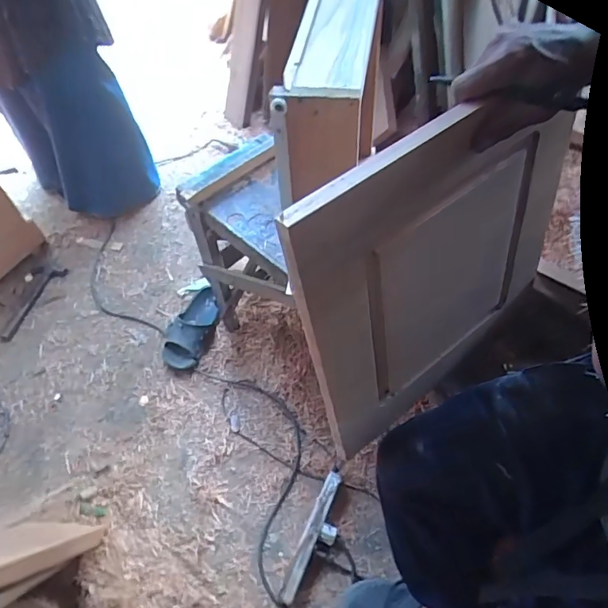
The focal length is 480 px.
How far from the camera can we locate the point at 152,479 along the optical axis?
113.6 cm

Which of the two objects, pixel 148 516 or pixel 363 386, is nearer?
pixel 363 386

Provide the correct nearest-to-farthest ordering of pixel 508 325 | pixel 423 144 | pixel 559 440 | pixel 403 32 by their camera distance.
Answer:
1. pixel 423 144
2. pixel 559 440
3. pixel 508 325
4. pixel 403 32

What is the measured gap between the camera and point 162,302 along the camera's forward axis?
1.434 metres

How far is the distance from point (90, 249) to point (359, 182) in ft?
4.585

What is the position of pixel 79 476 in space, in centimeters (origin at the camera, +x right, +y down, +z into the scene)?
(-53.7, 41.4, 114.4)

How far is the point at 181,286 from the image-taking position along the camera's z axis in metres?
1.454

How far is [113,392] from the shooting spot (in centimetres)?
127.4

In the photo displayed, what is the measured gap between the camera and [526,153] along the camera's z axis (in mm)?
507

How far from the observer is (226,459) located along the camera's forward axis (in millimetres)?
1149

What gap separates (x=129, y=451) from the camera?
3.860ft

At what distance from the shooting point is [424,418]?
646mm

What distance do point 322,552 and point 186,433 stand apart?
433mm

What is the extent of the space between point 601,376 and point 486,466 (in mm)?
169

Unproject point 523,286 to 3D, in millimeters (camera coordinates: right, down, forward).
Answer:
(328, -27, 713)

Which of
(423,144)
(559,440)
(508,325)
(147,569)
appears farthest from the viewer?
(147,569)

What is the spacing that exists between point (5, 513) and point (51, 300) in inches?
24.60

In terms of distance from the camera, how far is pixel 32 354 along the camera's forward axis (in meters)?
1.350

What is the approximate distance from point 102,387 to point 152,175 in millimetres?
801

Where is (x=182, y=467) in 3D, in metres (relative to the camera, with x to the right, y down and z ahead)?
(-0.293, 0.394, 1.147)

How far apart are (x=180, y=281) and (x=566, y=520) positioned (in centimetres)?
118.6

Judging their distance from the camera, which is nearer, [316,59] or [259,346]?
[316,59]

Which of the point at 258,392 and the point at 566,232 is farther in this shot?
the point at 258,392
